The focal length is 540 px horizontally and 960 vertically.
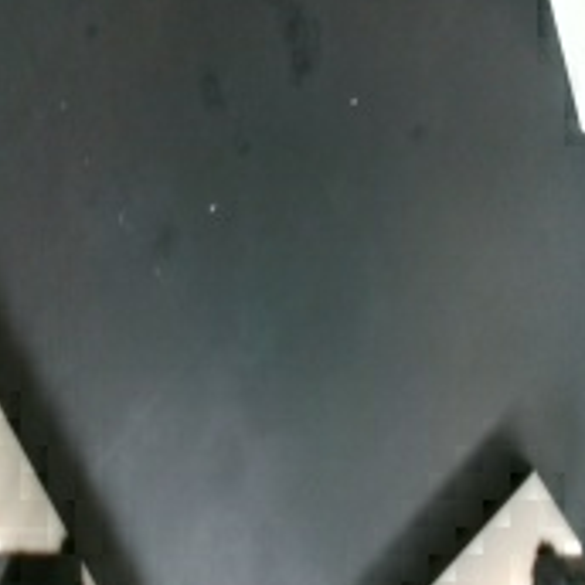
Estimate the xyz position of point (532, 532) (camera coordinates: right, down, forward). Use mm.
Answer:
(86, 49, 198)

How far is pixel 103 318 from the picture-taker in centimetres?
18.9

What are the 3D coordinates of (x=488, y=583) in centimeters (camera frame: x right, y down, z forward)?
(7.1, 6.0, 20.0)

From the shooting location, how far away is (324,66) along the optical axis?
0.182m

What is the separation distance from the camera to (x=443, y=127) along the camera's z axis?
0.188 meters

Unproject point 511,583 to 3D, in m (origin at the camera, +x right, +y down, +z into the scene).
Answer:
(0.077, 0.058, 0.193)

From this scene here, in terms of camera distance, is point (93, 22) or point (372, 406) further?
point (372, 406)

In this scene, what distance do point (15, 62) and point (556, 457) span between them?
0.691ft

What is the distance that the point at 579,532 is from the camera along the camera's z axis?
21.8 cm

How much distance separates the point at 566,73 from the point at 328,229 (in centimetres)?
8.6

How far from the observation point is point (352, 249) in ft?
0.631

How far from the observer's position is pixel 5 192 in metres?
0.180

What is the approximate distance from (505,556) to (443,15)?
0.112 m

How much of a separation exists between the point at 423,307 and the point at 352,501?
50 mm

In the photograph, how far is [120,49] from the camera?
0.576ft

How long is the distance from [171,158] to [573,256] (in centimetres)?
14.5

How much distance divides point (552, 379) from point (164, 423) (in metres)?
0.145

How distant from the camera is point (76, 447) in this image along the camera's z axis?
19.5 cm

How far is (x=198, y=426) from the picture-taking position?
0.198m
